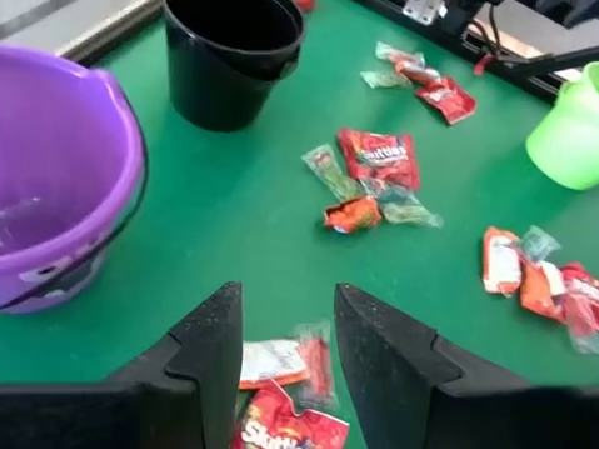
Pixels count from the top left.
Q: After an up-down flip of the picture, where would the red pack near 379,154 sit relative to the orange packet near 502,257: left or right?
A: Left
Q: Which way should I push the orange packet near 502,257 to get it closer to the black cup: right or left, from the camera's view?
A: Left
Q: In a horizontally mirrored copy of this shot, the red pack sits on which side of the black cup, right or left?
A: Left
